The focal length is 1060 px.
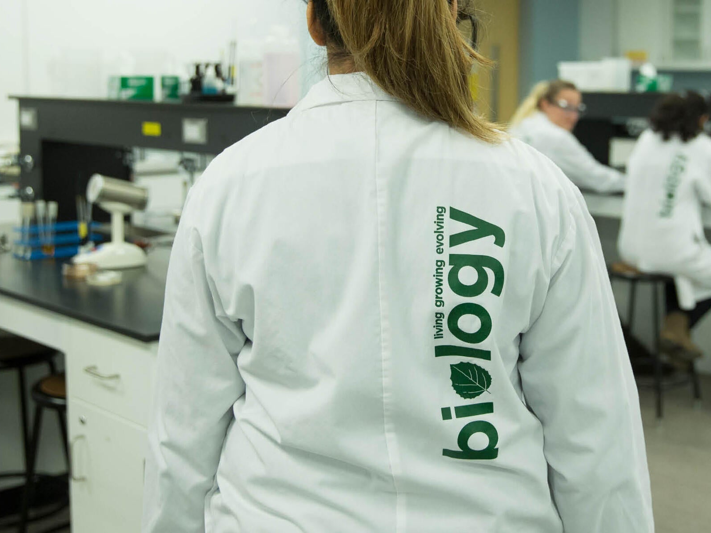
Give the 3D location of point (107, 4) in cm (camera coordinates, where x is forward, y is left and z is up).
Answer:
(287, 65, 69)

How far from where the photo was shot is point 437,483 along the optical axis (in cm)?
108

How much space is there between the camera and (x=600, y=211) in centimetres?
433

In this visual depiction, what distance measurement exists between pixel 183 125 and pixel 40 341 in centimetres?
62

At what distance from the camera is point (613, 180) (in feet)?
13.8

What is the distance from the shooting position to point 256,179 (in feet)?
3.60

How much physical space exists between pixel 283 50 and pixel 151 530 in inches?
54.8

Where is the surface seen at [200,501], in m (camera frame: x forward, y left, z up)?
(1.24, 0.18, -0.27)

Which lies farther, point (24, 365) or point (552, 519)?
point (24, 365)

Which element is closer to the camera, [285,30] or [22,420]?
[285,30]

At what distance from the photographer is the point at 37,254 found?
9.93ft

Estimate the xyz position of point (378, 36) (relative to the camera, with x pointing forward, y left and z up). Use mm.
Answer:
(1036, -23, 224)

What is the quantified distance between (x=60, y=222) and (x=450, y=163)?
2571mm

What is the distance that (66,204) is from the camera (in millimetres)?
3465

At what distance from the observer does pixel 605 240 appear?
4.60 m

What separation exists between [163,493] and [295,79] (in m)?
1.33

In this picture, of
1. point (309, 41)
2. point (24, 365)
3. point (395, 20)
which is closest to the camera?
point (395, 20)

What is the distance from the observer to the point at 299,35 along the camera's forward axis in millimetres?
2299

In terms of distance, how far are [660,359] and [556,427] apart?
3.13 m

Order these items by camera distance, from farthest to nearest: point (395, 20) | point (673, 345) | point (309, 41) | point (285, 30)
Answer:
point (673, 345), point (285, 30), point (309, 41), point (395, 20)

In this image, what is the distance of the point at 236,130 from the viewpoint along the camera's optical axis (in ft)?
8.15

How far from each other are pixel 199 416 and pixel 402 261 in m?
0.31

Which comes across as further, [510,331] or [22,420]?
[22,420]
